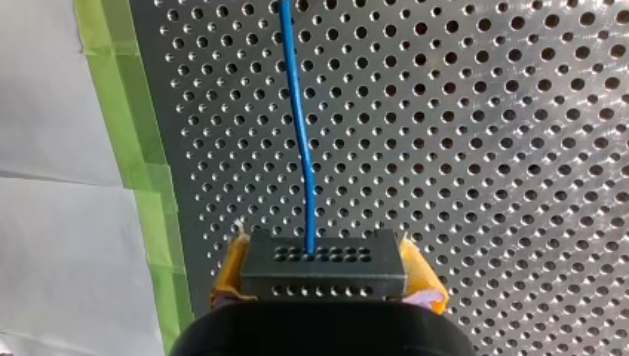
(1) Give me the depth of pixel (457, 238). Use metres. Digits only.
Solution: 0.357
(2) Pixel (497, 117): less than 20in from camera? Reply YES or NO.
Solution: YES
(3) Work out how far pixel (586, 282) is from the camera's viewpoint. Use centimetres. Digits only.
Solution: 34.9
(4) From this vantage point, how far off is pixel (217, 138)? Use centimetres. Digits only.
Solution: 36.9
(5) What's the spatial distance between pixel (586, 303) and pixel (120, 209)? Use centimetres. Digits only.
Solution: 41.3
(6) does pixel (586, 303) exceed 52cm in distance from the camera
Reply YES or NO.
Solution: NO
